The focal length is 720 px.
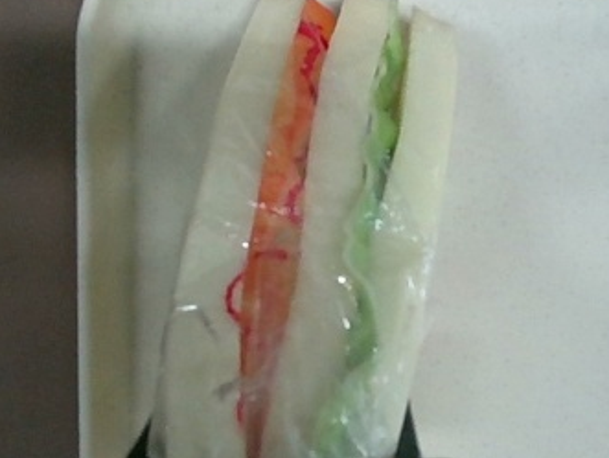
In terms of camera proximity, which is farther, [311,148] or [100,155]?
[100,155]

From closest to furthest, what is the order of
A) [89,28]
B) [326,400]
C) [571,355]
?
[326,400] < [89,28] < [571,355]

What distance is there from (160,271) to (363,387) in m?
0.082

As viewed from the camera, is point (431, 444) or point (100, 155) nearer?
point (100, 155)

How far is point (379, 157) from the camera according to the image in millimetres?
139

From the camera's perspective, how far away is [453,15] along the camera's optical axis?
17.2cm

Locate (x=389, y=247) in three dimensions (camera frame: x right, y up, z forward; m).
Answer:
(0.016, -0.003, 0.132)

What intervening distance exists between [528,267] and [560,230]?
0.013 meters

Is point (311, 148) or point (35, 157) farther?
point (35, 157)

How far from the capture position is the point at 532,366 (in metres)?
0.198

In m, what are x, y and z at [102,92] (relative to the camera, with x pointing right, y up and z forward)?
(-0.048, 0.033, 0.177)

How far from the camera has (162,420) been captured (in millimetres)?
127

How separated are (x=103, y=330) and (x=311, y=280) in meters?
0.086

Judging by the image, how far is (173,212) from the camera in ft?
0.611

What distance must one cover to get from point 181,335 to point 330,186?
0.123 ft

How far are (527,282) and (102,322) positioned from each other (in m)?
0.113

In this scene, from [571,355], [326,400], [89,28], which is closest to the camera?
[326,400]

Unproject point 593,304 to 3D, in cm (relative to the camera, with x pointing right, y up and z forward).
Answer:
(8.1, -2.1, 19.3)

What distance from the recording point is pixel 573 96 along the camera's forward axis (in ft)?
0.581

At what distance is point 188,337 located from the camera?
12.7 cm

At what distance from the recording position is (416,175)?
138 mm

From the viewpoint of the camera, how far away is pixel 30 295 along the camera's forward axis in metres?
0.196
